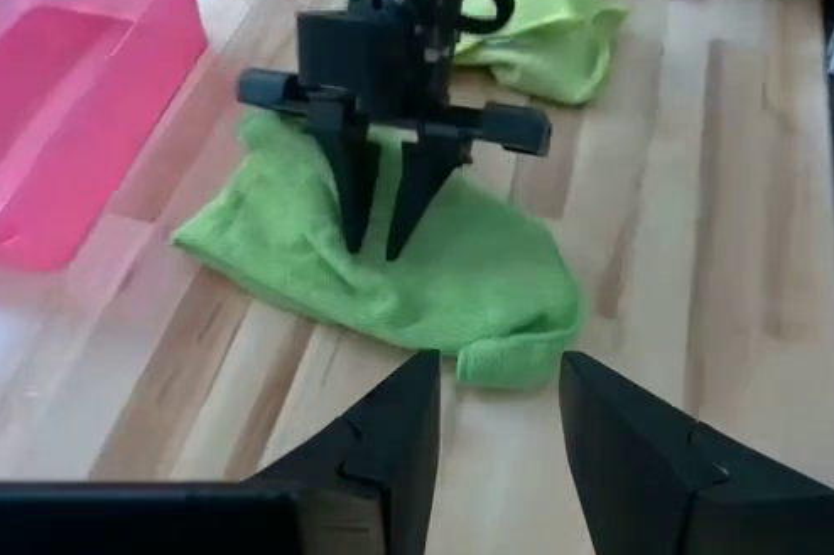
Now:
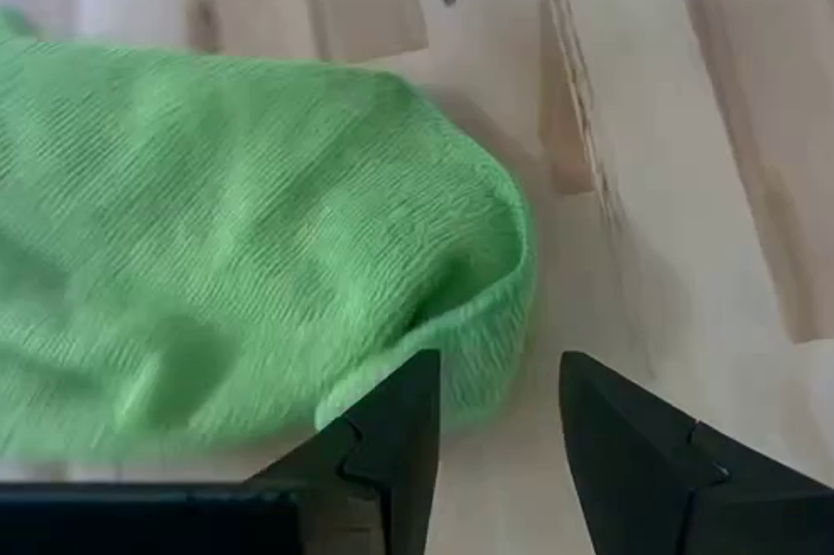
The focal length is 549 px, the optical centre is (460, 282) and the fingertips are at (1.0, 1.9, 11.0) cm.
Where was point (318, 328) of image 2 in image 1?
[473, 318]
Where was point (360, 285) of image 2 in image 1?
[498, 309]
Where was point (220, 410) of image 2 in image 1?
[421, 336]
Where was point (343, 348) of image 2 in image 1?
[481, 330]
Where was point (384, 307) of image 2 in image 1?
[505, 321]
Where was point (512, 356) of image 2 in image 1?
[554, 361]
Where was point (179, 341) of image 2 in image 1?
[410, 299]
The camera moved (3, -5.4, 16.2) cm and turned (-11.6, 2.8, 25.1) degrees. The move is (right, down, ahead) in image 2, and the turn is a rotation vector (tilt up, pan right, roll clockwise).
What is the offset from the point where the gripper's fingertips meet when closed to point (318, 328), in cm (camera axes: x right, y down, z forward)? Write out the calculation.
Same point in image 1: (473, 318)
Lens distortion: small
Without the rotation = (473, 318) rotated by (11.6, -2.8, -25.1) degrees = (437, 207)
Disparity in y = 207 - 328 = -121 px
Pixels from centre = 207 - 282 = -75 px
Depth = (focal length * move down - pixels from centre * move ahead) / disparity = (549 * (-5.4) - (-75) * 16.2) / (-121) = (-2964.6 - (-1215)) / (-121) = -1749.6 / (-121) = 14.5 cm
Right of the camera = (x - centre x) * depth / focal length = (318 - 460) * 14.5 / 549 = -3.8 cm
Down from the camera = (y - centre y) * depth / focal length = (328 - 282) * 14.5 / 549 = 1.2 cm
From the fingertips = (right, down, depth) - fingertips = (-3.8, 1.2, 14.5) - (1.0, 1.9, 11.0) = (-4.8, -0.7, 3.5) cm
If I closed now, would that point be between the fingertips? no
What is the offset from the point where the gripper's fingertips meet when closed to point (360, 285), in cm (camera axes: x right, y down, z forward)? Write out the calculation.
Same point in image 1: (498, 309)
Lens distortion: small
Without the rotation = (498, 309) rotated by (11.6, -2.8, -25.1) degrees = (456, 188)
Disparity in y = 188 - 285 = -97 px
Pixels from centre = 188 - 282 = -94 px
Depth = (focal length * move down - pixels from centre * move ahead) / disparity = (549 * (-5.4) - (-94) * 16.2) / (-97) = (-2964.6 - (-1522.8)) / (-97) = -1441.8 / (-97) = 14.9 cm
Right of the camera = (x - centre x) * depth / focal length = (360 - 460) * 14.9 / 549 = -2.7 cm
Down from the camera = (y - centre y) * depth / focal length = (285 - 282) * 14.9 / 549 = 0.1 cm
From the fingertips = (right, down, depth) - fingertips = (-2.7, 0.1, 14.9) - (1.0, 1.9, 11.0) = (-3.7, -1.8, 3.9) cm
If I closed now, would that point be between the fingertips? no
